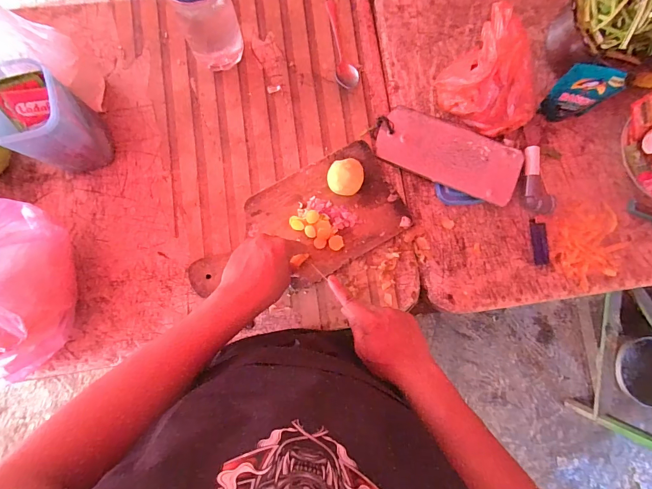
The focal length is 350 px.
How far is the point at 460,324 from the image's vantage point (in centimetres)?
135.1

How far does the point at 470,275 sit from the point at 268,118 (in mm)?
418

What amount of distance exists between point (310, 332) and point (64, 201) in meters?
0.435

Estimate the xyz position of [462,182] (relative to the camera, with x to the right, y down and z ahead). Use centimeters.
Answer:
(22.0, -10.1, 56.5)

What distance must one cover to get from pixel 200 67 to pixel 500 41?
46.1cm

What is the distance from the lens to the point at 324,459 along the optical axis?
24.3 cm

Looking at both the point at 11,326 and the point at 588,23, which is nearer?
the point at 11,326

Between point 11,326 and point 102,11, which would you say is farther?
point 102,11

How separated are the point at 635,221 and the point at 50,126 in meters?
0.857

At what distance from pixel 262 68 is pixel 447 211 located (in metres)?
0.390

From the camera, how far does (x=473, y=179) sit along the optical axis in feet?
1.842

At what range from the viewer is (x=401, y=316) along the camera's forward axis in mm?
465

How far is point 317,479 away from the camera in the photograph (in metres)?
0.226

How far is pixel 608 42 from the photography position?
484 millimetres

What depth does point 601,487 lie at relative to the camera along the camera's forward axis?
4.305ft

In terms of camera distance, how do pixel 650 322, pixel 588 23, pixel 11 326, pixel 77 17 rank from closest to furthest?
pixel 11 326 → pixel 588 23 → pixel 77 17 → pixel 650 322

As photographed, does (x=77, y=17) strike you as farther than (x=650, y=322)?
No

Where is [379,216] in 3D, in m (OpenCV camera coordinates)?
(0.084, -0.045, 0.554)

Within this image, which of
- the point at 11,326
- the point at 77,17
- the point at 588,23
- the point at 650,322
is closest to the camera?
the point at 11,326

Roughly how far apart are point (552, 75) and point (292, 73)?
17.58 inches

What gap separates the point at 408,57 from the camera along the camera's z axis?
1.982 ft

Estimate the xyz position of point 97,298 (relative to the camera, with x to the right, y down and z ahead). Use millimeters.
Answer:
(-343, 81, 529)

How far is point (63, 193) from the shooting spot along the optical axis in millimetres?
549
